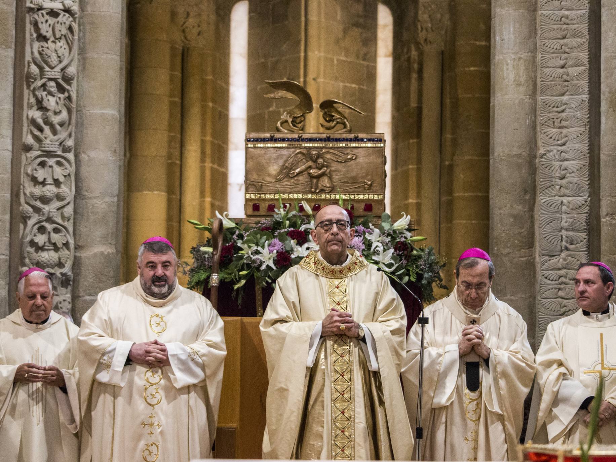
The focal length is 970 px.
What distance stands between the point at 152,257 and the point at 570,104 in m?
4.02

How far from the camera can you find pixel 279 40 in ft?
42.5

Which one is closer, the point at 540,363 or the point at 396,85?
the point at 540,363

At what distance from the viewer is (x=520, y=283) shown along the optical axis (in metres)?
8.25

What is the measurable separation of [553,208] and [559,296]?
74 centimetres

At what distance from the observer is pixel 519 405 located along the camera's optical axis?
609 cm

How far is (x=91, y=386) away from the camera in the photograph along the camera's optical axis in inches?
238

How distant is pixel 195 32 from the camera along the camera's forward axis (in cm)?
1266

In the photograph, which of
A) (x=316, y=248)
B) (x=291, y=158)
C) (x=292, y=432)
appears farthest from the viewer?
(x=291, y=158)

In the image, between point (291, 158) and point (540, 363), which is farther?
point (291, 158)

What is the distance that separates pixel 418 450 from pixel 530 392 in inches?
47.4

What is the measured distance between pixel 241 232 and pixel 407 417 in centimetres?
223

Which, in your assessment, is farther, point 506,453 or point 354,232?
point 354,232

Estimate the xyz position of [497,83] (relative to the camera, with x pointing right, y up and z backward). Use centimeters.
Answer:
(169, 131, -861)

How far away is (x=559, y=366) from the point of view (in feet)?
20.5

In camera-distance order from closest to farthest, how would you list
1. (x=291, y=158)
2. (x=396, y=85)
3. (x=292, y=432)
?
(x=292, y=432), (x=291, y=158), (x=396, y=85)

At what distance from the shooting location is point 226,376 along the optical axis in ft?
21.4

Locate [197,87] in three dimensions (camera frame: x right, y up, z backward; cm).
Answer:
(-145, 188, -1262)

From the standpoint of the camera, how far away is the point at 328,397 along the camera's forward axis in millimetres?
5978

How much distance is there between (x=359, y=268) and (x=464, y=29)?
6.85m

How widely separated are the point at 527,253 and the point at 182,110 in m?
5.81

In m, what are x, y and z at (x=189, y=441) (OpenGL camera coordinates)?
(-0.74, -1.32, -6.03)

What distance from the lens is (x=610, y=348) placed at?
20.6ft
